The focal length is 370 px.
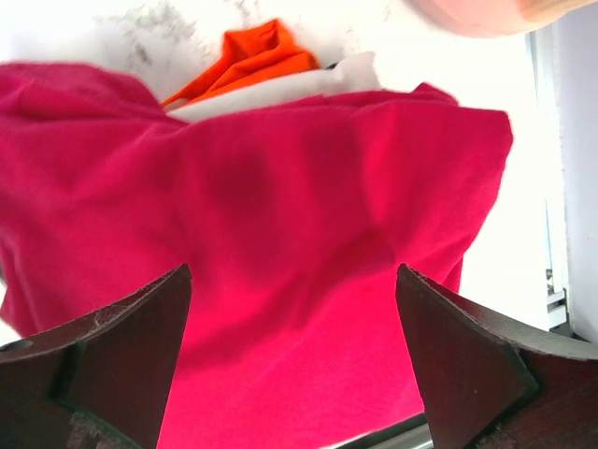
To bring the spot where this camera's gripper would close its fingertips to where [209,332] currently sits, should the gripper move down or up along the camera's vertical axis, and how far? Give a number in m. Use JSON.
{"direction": "down", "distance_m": 0.030}

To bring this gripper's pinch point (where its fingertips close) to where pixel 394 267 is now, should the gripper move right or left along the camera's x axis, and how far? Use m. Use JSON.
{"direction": "right", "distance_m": 0.045}

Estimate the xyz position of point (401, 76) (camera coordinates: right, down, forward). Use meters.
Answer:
(0.077, -0.110, 0.270)

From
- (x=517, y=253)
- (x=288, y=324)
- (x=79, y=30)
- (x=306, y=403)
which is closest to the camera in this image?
(x=288, y=324)

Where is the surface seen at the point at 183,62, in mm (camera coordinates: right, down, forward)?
(-74, -106, 237)

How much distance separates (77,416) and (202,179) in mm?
97

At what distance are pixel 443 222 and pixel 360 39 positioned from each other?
167mm

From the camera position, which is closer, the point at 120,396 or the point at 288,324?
the point at 120,396

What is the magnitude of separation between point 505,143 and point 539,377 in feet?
0.37

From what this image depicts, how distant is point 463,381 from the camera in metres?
0.09

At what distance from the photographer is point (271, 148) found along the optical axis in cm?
15.0

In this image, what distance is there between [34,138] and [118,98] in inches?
1.51

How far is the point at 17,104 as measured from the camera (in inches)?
5.60

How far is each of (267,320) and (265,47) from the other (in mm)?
172

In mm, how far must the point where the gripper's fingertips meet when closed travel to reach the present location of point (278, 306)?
28

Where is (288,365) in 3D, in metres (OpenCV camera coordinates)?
(-0.004, 0.070, 0.183)

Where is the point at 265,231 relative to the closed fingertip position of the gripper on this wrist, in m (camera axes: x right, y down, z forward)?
(-0.012, -0.018, 0.011)

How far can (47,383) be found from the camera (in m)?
0.06

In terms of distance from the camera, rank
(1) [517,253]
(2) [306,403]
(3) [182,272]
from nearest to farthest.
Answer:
1. (3) [182,272]
2. (2) [306,403]
3. (1) [517,253]

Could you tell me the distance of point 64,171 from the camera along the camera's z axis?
14.1 centimetres

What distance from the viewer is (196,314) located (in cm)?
16.8

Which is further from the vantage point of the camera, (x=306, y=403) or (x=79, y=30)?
(x=79, y=30)

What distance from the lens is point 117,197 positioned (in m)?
0.15

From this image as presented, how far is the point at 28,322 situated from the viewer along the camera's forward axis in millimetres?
159

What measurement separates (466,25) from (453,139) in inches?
6.30

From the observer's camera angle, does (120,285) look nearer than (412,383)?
Yes

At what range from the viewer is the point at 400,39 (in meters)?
0.26
